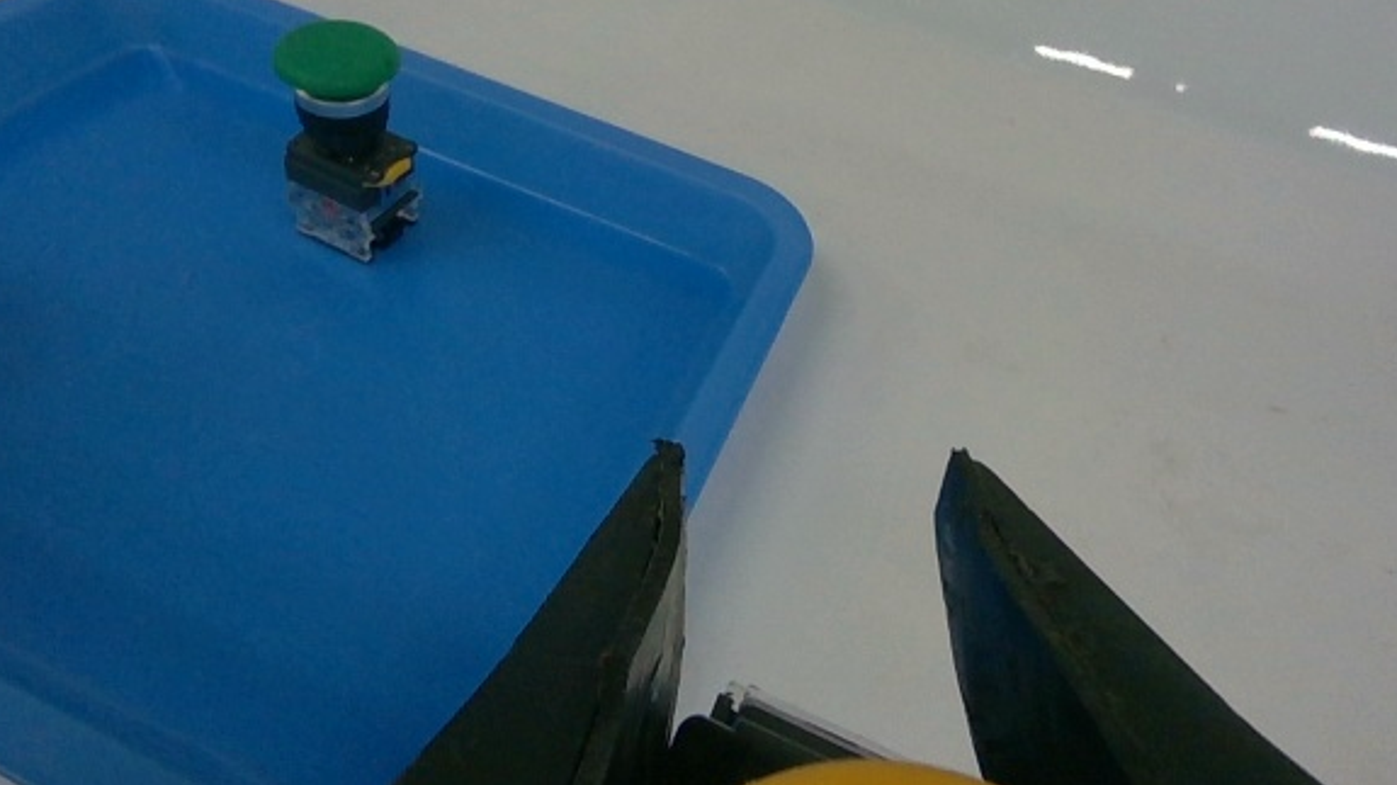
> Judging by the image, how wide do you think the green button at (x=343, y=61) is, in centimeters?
3.6 centimeters
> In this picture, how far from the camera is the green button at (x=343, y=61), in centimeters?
30.1 centimeters
